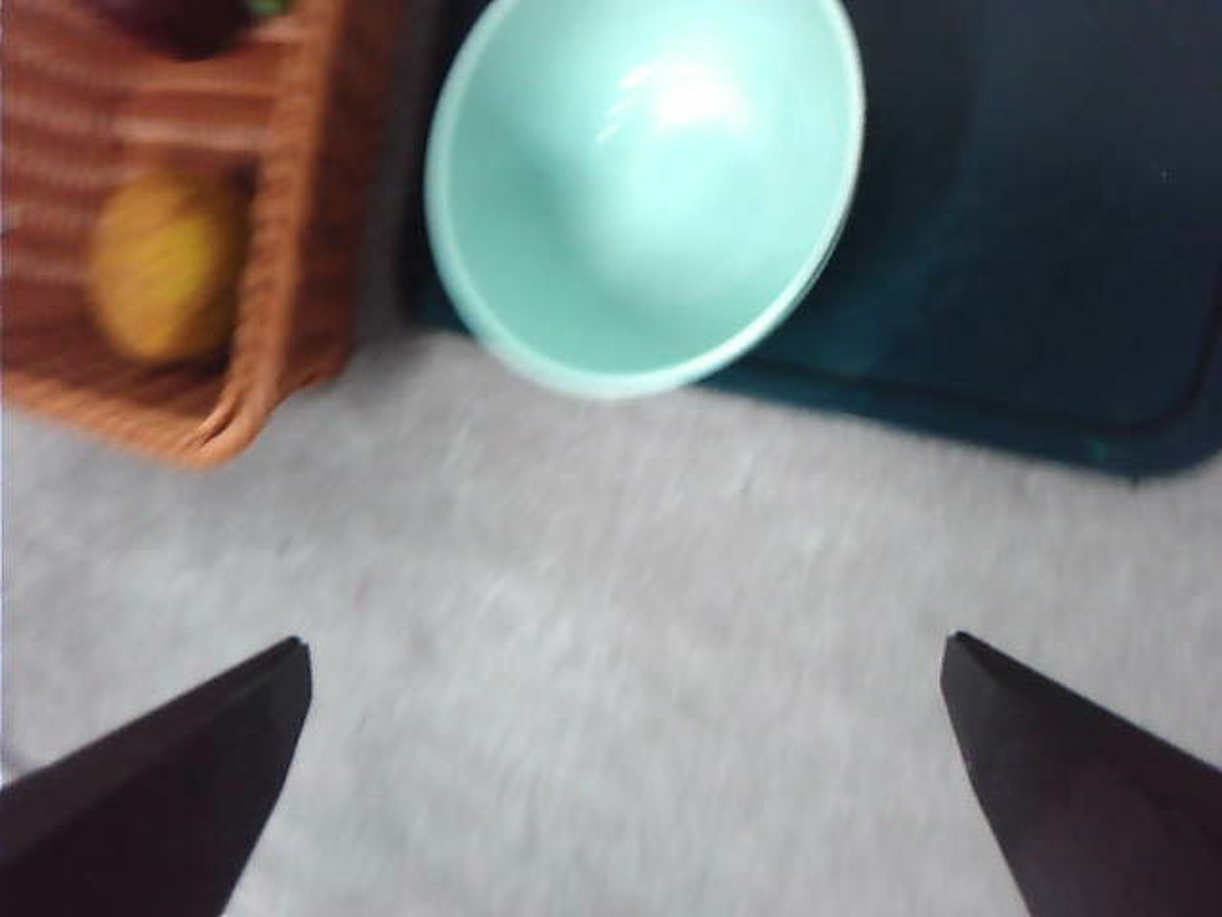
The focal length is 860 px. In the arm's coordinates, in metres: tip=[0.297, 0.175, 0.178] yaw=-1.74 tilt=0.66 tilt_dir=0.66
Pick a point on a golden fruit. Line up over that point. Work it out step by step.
Golden fruit: at (168, 262)
Spot straight below the gripper: (873, 585)
Gap right in the picture ≈ -0.229 m
Gap up in the picture ≈ 0.107 m
Picture right, in the arm's axes = (cos(yaw), sin(yaw)) = (cos(-1.74), sin(-1.74)) = (-0.168, -0.986)
Picture up, in the arm's axes = (-sin(yaw), cos(yaw)) = (0.986, -0.168)
Move = gap right · picture right + gap up · picture up = -0.229 · (-0.168, -0.986) + 0.107 · (0.986, -0.168) = (0.144, 0.208) m
Goal = tip + move = (0.297, 0.175) + (0.144, 0.208) = (0.441, 0.383) m
Length of the move = √(0.144² + 0.208²) = 0.253 m
Lined up to begin with (within 0.02 m)? 0.253 ≥ 0.02, so no
